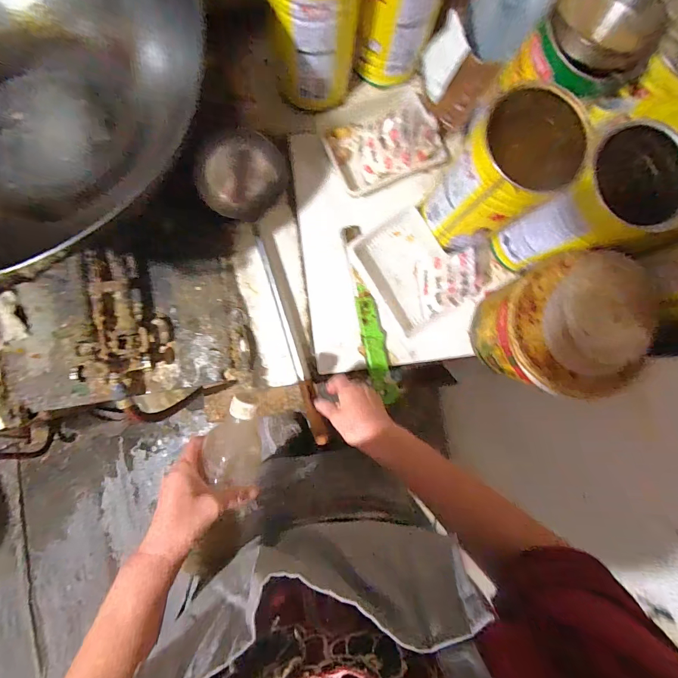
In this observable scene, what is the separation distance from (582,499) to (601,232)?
0.448 meters

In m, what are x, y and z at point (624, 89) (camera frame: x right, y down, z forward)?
(0.363, -0.318, 0.443)

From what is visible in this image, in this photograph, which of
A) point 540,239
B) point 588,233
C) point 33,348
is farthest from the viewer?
point 33,348

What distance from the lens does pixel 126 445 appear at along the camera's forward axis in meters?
1.131

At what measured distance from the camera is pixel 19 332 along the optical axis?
1.771ft

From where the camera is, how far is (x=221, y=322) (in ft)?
1.866

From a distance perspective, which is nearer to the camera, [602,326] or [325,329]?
[602,326]

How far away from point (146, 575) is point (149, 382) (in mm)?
306

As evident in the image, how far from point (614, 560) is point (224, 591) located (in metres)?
0.615

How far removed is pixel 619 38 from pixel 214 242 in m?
0.616

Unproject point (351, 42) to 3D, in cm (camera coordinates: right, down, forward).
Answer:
(1.8, -43.2, 50.8)

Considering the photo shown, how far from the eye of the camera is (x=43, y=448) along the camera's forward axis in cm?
109.2

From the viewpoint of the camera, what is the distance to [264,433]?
45.54 inches

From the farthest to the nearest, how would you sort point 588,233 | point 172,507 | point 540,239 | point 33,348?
point 33,348 → point 540,239 → point 588,233 → point 172,507

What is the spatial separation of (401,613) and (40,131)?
65.9cm

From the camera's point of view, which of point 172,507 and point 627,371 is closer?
point 172,507

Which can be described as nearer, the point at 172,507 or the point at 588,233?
the point at 172,507

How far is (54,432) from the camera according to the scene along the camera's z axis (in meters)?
1.101

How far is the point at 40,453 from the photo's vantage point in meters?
1.091

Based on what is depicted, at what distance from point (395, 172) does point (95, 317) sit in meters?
0.524

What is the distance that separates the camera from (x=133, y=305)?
21.06 inches

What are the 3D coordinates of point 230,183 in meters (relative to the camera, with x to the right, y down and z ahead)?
(-0.163, -0.234, 0.526)

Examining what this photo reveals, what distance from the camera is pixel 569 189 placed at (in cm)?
41.8
